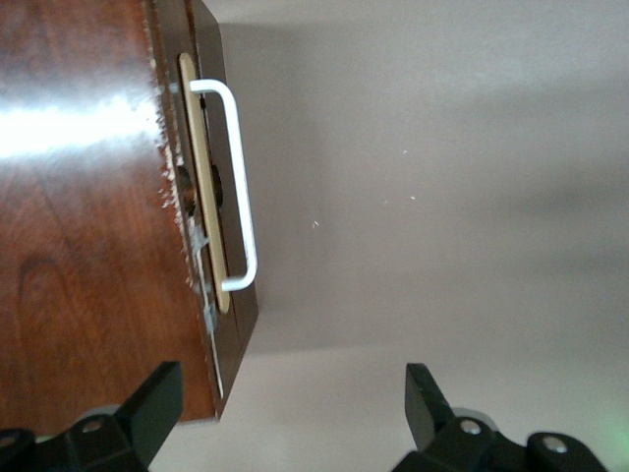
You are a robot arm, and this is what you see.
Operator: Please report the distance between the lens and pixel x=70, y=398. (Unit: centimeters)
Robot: Close to 28.2 cm.
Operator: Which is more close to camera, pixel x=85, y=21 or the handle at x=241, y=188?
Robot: It's pixel x=85, y=21.
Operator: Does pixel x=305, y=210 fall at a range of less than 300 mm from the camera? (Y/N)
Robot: N.
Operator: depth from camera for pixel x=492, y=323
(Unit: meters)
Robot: It's 0.493 m away.
